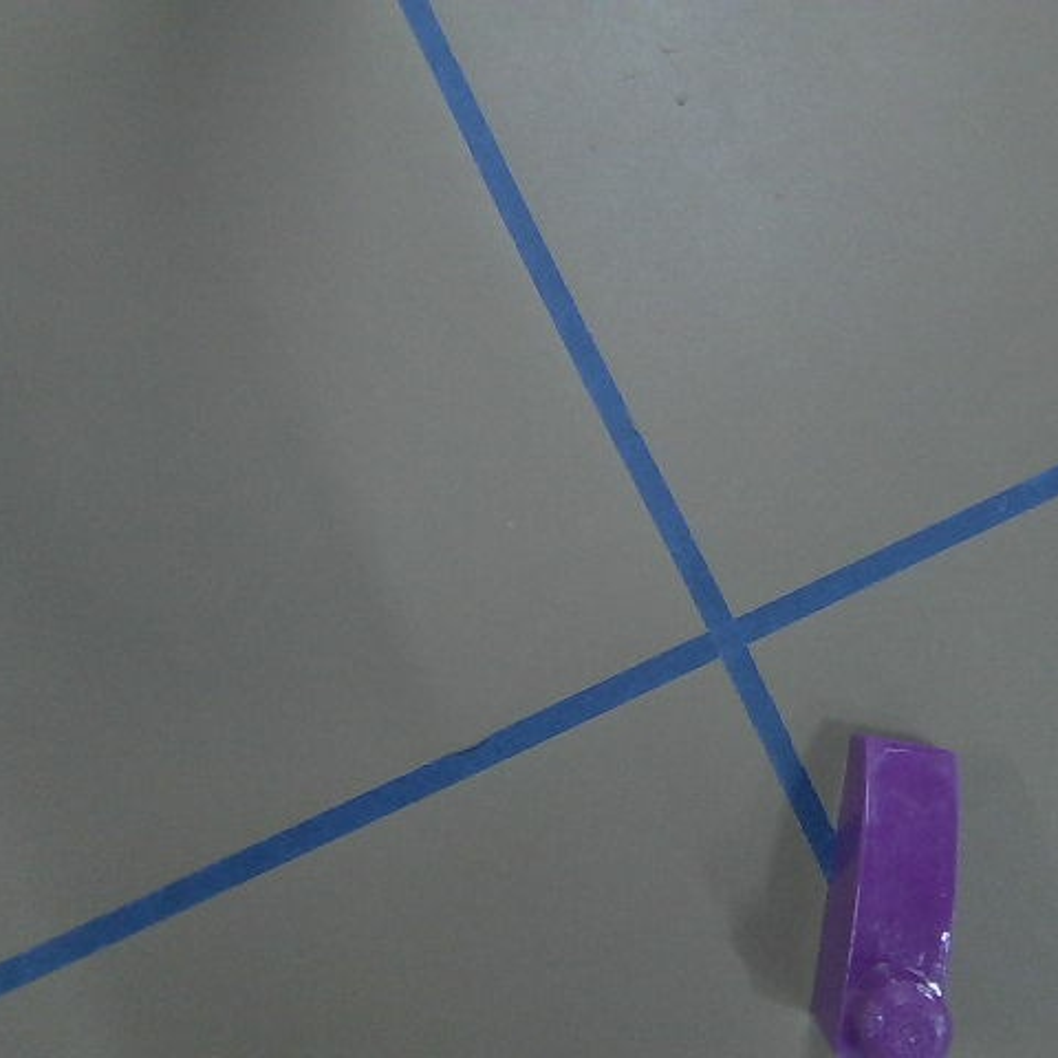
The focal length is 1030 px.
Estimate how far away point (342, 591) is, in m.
0.357
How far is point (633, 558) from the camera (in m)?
0.361
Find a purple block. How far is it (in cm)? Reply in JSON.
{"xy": [884, 946], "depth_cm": 30.9}
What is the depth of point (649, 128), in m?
0.383
